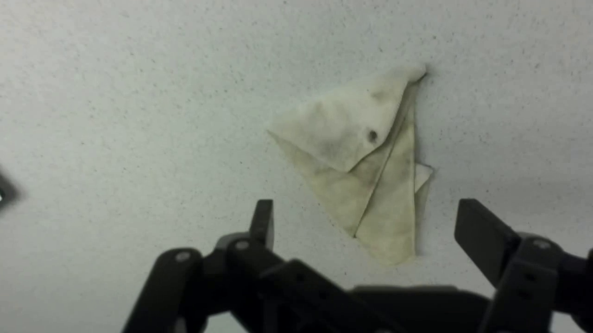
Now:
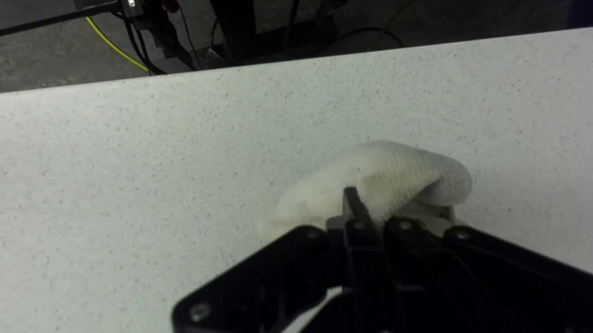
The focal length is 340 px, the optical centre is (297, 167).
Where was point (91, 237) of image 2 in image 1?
[109, 31]
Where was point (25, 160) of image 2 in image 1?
out of view
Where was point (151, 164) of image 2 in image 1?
out of view
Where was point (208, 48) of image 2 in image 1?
out of view
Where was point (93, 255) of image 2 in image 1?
[112, 50]
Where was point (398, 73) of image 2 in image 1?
out of view
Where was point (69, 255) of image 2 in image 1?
[91, 47]
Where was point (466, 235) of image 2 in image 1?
on the gripper
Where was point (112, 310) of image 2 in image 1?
[132, 105]
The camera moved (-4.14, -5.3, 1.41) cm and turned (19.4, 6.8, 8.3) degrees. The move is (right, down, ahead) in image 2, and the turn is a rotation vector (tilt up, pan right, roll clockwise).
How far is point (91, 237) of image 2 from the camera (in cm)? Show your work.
Match in image 1: (109, 31)
Lens distortion: small
Without the rotation = (109, 31) rotated by (-19.4, -6.8, -8.3) degrees = (56, 178)
Shift in y = 178 - 237 = -59 px
Pixels from centre = 178 - 167 = 11 px
Depth = (focal length * move down - pixels from centre * move ahead) / shift = (340 * (-5.3) - 11 * 1.41) / (-59) = (-1802 - 15.51) / (-59) = -1817.51 / (-59) = 30.8 cm
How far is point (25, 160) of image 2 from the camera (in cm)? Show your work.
Match in image 1: out of view, so can't triangulate
Depth ~ 29.8 cm
